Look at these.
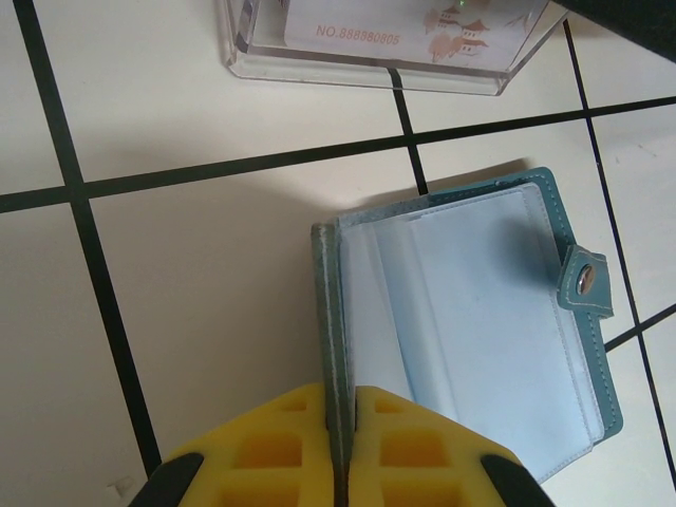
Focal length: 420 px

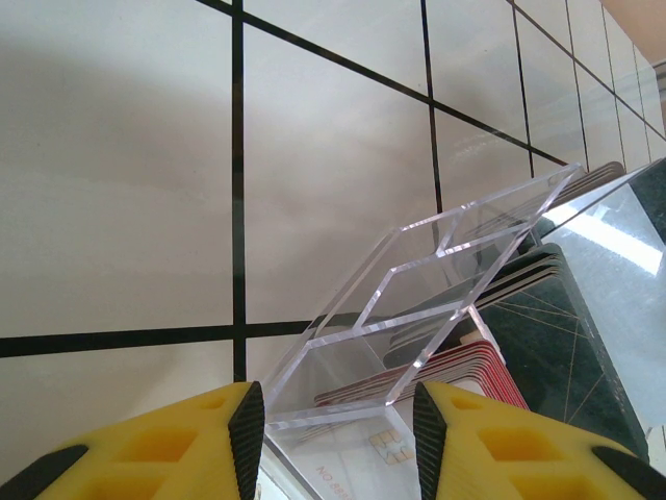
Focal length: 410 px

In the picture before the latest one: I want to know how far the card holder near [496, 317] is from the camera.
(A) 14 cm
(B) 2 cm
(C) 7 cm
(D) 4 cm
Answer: (A)
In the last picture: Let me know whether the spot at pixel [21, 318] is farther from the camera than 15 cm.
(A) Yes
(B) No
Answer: (B)
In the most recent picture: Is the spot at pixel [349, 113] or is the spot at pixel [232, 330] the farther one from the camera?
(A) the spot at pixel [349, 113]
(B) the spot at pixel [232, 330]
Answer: (A)
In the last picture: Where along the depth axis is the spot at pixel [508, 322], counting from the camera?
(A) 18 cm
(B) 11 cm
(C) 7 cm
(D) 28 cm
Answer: (B)
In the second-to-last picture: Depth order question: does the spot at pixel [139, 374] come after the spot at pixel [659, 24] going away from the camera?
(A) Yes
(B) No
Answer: (A)
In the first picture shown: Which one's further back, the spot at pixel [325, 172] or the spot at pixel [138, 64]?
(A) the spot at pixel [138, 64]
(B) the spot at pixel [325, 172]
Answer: (B)
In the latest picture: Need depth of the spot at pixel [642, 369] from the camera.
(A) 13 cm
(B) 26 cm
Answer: (A)
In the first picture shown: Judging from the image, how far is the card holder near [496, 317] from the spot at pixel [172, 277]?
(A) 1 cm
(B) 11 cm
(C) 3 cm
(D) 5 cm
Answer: (B)
